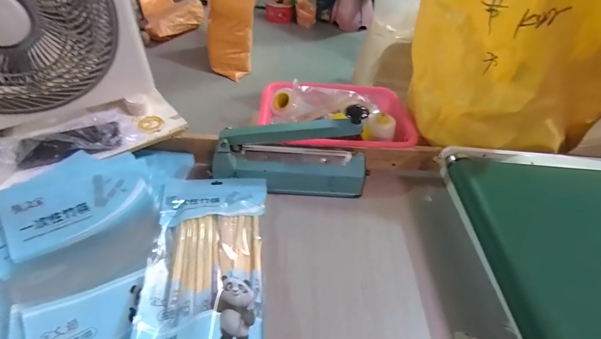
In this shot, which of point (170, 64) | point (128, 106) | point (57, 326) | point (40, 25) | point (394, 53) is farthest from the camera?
point (170, 64)

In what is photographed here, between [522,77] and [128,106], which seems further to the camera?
[128,106]

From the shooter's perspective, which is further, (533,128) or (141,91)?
(141,91)

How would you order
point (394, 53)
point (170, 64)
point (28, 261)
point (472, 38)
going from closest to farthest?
point (28, 261) < point (472, 38) < point (394, 53) < point (170, 64)

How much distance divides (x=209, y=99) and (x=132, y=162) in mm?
1675

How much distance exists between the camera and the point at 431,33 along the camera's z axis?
0.628 metres

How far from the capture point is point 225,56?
1.833 m

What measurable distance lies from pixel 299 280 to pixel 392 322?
0.157 meters

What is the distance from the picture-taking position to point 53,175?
0.509 m

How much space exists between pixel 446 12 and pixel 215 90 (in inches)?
71.15

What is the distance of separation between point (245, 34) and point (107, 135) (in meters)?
1.461

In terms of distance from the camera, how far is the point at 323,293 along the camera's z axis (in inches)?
19.15

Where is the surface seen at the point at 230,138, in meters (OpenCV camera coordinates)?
(-0.132, -0.059, 0.562)

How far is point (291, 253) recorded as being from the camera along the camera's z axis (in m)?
0.530

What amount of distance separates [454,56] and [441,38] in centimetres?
4.7

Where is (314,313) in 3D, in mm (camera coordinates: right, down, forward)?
(21, 222, 463)

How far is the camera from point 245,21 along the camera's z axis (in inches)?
69.88

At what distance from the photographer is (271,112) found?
757mm

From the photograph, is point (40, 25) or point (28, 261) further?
point (40, 25)

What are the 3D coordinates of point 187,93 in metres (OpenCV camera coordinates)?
(-0.777, -0.520, 2.049)

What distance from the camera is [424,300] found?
1.581ft

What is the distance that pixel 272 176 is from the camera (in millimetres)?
595

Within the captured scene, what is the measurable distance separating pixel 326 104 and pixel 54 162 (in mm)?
558
